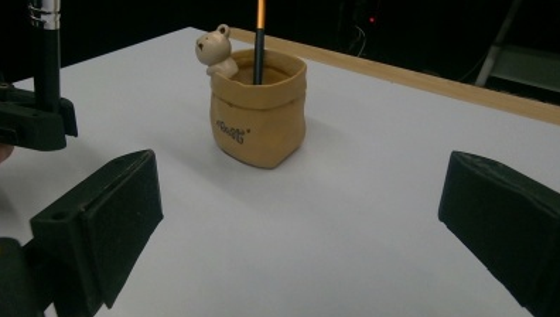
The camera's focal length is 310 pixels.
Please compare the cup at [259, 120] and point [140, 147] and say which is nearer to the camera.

The cup at [259, 120].

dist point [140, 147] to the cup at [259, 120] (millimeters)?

The distance is about 131 mm.

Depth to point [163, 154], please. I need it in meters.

Approximately 0.278 m.

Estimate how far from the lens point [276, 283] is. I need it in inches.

It's about 7.1 in away.

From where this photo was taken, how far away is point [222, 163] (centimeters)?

Its depth is about 26.8 cm.

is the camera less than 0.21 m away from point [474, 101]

no

